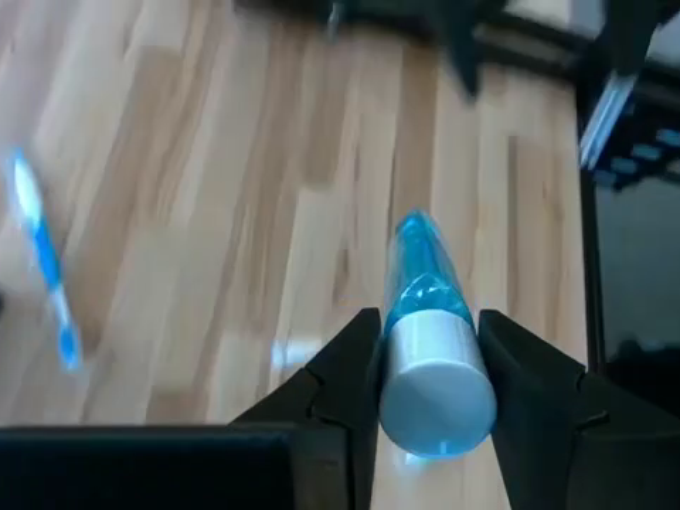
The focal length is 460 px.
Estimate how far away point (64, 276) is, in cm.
35.8
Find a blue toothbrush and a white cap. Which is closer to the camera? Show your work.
Blue toothbrush: at (26, 193), depth ≈ 36.5 cm
White cap: at (438, 405), depth ≈ 8.5 cm
Depths: 8.5 < 36.5
Answer: white cap
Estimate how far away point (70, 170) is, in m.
0.380
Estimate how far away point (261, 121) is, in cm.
44.1
